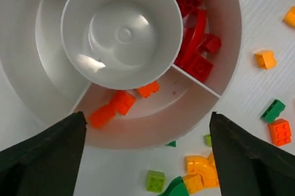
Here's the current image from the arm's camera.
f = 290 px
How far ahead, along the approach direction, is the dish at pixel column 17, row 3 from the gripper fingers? 7.7 centimeters
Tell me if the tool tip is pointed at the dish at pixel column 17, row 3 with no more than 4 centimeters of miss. nope
